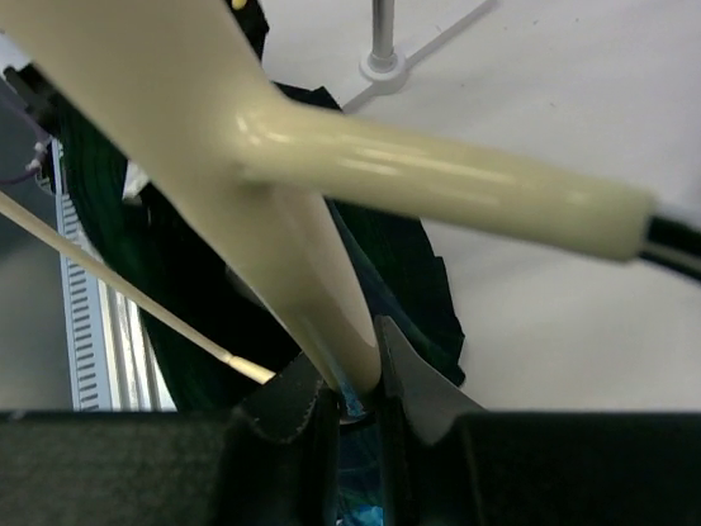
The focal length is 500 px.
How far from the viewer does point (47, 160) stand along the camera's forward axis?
0.620 m

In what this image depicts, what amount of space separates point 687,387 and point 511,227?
21.06 inches

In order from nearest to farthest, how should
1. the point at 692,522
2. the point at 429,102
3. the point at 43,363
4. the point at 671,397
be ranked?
the point at 692,522
the point at 671,397
the point at 43,363
the point at 429,102

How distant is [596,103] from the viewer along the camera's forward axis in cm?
58.2

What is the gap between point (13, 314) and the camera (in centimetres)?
55.4

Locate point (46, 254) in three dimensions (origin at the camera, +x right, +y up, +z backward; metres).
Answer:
(-0.350, 0.010, -0.577)

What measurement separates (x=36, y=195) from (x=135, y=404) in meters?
0.292

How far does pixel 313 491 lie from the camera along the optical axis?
0.215 ft

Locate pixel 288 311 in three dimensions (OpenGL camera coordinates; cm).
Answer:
(-0.9, -0.7, -7.7)

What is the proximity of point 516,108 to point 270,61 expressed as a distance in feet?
1.040

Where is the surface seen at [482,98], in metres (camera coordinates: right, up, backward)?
(0.161, 0.201, -0.597)

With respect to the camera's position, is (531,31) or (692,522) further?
(531,31)

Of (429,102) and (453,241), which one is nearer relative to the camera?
(453,241)

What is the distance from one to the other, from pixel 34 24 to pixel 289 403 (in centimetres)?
6.1

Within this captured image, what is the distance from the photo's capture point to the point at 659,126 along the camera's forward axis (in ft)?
1.852

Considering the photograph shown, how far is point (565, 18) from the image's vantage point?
2.063 feet

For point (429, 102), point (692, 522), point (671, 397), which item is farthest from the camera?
point (429, 102)

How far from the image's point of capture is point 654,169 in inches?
21.50

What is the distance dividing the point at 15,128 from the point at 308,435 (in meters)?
0.736

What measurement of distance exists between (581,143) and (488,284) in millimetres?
208

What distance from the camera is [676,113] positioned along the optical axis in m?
0.568

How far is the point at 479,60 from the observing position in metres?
0.617

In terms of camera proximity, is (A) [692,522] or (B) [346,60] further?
(B) [346,60]
